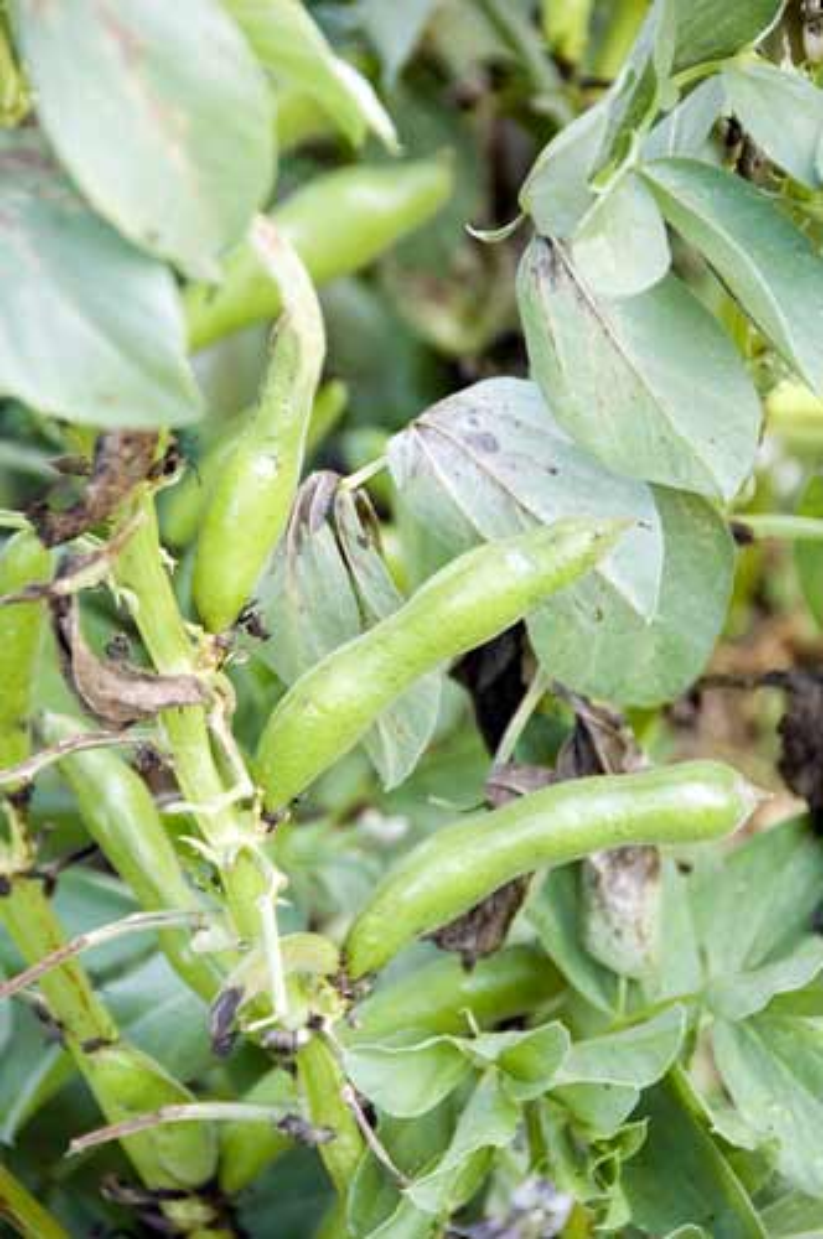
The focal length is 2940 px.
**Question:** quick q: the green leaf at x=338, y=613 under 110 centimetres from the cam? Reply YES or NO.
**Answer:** YES

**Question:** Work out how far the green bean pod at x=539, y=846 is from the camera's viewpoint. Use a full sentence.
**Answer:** The distance between the lens and the green bean pod at x=539, y=846 is 67.2 centimetres.

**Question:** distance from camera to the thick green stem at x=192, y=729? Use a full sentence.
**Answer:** The camera sees the thick green stem at x=192, y=729 at a depth of 65.0 centimetres.

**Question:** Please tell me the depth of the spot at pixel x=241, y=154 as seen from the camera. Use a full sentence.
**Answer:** In this image, the depth of the spot at pixel x=241, y=154 is roughly 54.6 centimetres.

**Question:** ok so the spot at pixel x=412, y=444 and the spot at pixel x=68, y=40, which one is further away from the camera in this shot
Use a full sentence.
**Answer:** Between the spot at pixel x=412, y=444 and the spot at pixel x=68, y=40, the greater distance from the camera belongs to the spot at pixel x=412, y=444.

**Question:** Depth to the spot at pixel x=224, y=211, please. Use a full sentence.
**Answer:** Looking through the camera, the spot at pixel x=224, y=211 is about 54.8 centimetres away.

